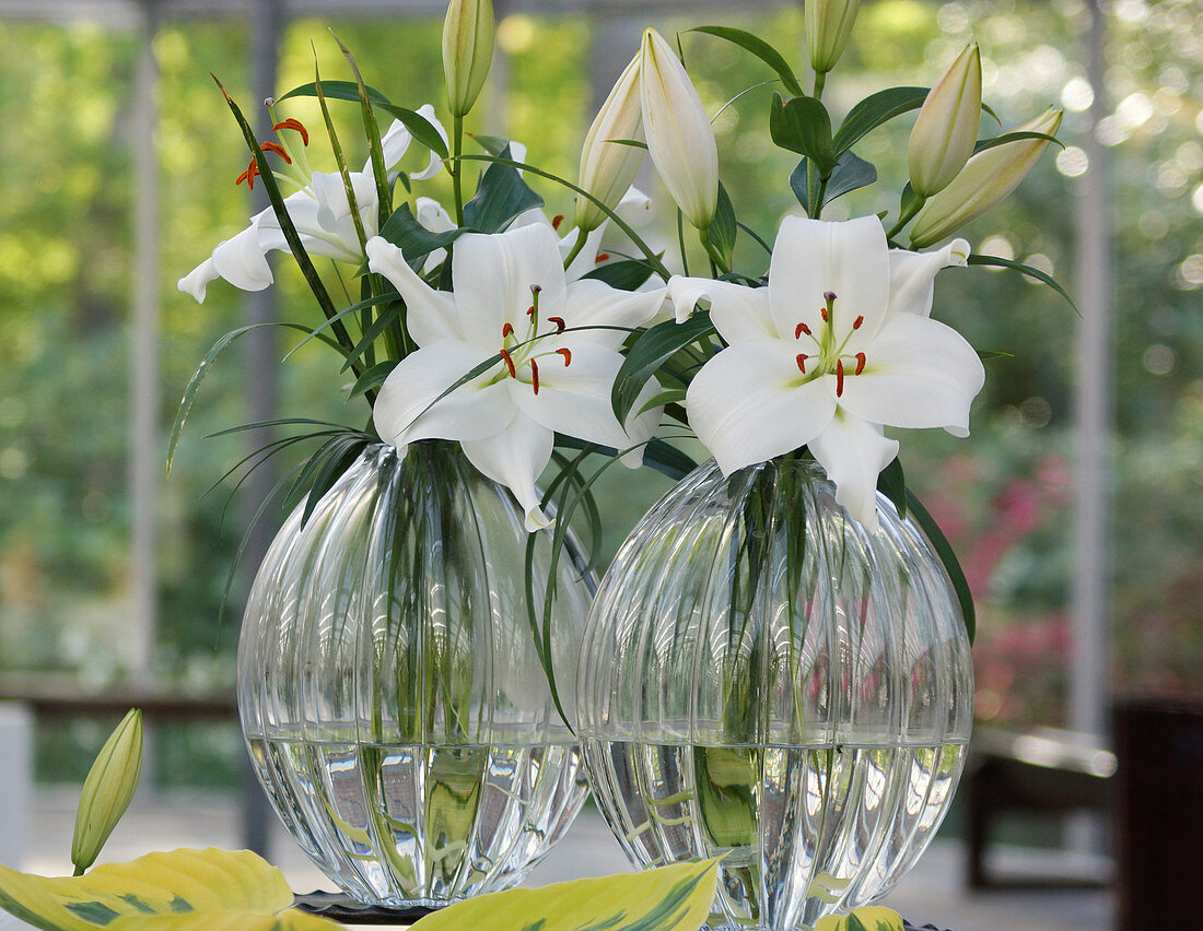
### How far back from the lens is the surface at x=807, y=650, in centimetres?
103.9cm

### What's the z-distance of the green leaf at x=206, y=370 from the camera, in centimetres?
116.3cm

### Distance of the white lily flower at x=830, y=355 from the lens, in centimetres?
105.6cm

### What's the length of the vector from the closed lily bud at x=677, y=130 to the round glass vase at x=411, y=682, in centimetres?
33.0cm

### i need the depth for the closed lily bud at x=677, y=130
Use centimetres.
107.9cm

